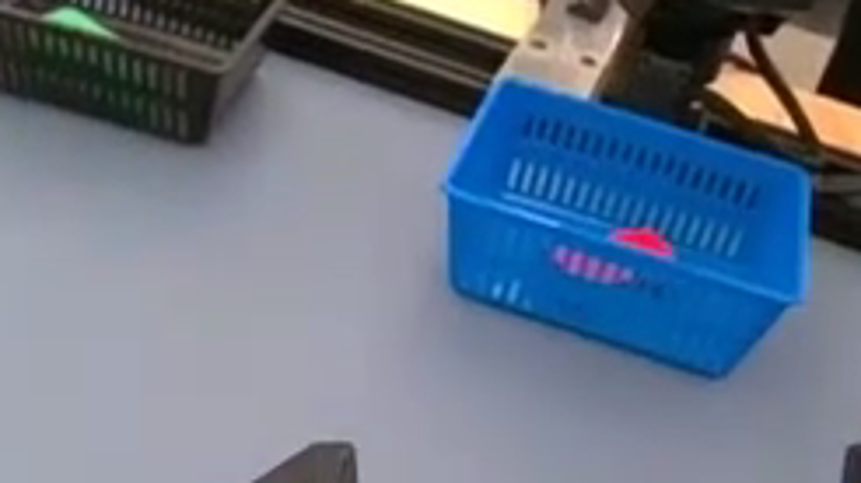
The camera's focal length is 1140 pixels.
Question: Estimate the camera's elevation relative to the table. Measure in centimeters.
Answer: 30.0

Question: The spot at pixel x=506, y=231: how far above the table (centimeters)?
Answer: 4.5

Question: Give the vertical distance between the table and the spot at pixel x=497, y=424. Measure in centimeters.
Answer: 0.0

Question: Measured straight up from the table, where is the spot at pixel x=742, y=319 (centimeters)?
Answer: 3.9

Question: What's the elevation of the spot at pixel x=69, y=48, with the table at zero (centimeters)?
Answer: 4.0

